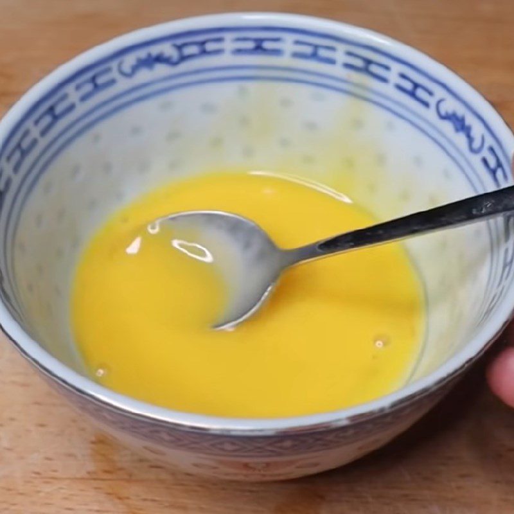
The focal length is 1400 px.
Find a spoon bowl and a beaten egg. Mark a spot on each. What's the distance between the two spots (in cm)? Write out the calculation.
Spoon bowl: at (230, 257), depth ≈ 31.5 cm
Beaten egg: at (266, 351), depth ≈ 29.4 cm
Difference across the image ≈ 2.1 cm
Depth difference = 31.5 - 29.4 = 2.1 cm
Total distance = sqrt(difference across the image^2 + depth difference^2) = sqrt(2.1^2 + 2.1^2) = 3.0 cm
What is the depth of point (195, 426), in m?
0.23
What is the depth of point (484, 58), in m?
0.36
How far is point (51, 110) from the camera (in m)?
0.29
